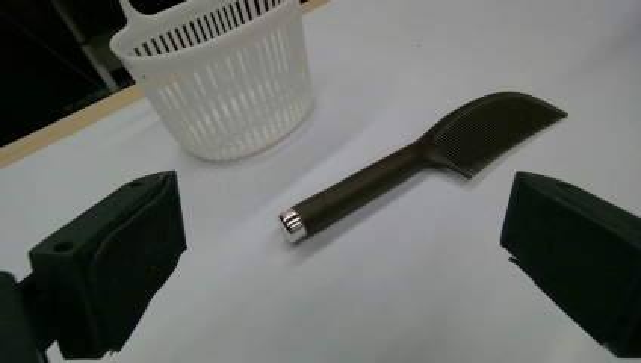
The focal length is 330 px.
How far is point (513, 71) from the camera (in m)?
0.286
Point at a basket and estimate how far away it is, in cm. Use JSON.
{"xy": [212, 55], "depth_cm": 19.2}
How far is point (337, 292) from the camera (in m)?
0.170
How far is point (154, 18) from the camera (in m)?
0.238
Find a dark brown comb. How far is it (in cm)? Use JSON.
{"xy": [486, 127], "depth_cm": 23.2}
